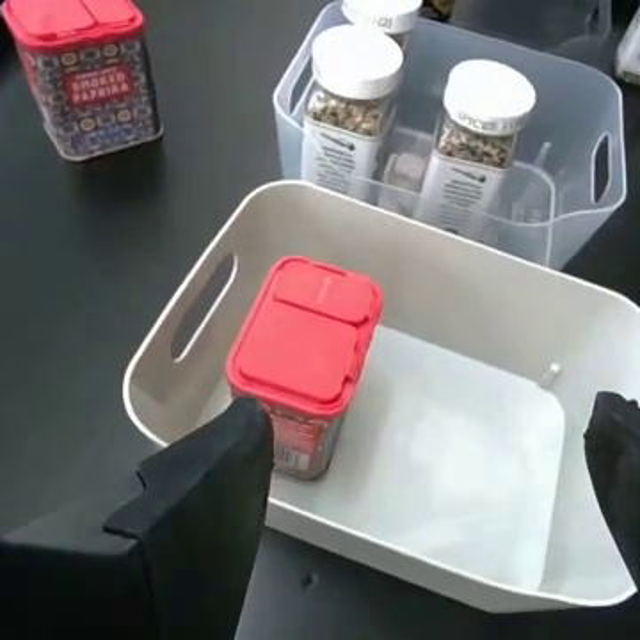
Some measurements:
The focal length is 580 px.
[request] Give the end-effector-frame move to the white-lidded spice jar at pixel (356, 54), all three parts. I need it in millimeters.
[reply] Left by 20 mm, up by 85 mm and forward by 217 mm.
[request] How far ahead of your fingertips is the red-lidded red spice box at pixel (296, 358), counting only the way the gripper faces? I need it in millimeters.
[reply] 99 mm.
[request] Operator check: the red-lidded red spice box at pixel (296, 358) left or right of TCP?
[reply] Left.
